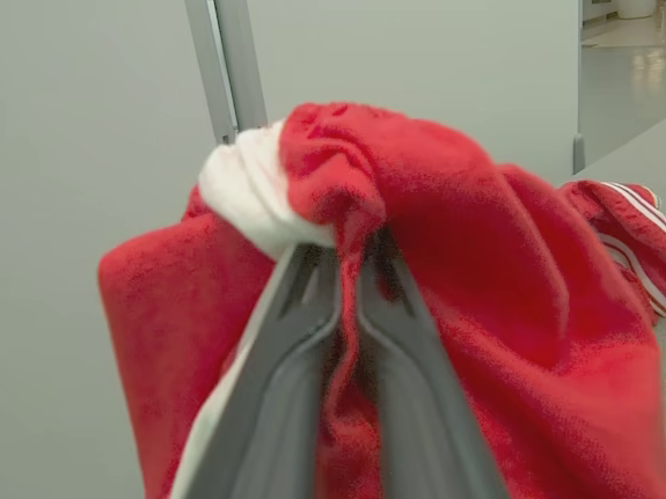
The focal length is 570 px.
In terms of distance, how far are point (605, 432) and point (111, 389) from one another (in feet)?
2.166

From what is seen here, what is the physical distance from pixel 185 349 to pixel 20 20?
535mm

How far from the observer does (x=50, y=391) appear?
611mm

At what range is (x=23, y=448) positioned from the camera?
0.604 m

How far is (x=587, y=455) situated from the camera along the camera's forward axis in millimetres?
85

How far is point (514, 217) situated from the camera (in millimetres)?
88

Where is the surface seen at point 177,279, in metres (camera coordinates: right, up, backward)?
(-0.028, -0.005, -0.104)

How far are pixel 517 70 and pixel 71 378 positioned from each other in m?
0.982

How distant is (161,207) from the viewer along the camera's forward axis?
0.655 metres

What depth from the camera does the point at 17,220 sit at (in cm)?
55.0

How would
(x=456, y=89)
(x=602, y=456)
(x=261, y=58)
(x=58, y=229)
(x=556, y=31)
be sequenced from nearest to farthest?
(x=602, y=456) < (x=58, y=229) < (x=261, y=58) < (x=456, y=89) < (x=556, y=31)

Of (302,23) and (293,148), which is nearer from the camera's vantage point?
(293,148)

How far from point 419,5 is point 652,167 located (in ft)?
1.410

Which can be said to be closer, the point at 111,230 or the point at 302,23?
the point at 111,230

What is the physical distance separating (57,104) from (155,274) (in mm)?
529

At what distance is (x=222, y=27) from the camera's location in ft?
2.187

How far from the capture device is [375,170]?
0.276 feet

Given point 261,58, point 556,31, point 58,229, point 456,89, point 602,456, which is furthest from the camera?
point 556,31

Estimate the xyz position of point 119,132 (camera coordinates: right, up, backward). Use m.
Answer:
(-0.230, 0.127, -0.602)

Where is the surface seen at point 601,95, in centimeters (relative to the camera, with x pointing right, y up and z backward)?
(139.7, 79.9, -288.1)

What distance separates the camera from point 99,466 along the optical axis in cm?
67.1

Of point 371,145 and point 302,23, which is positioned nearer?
point 371,145

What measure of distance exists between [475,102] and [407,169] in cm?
104.2
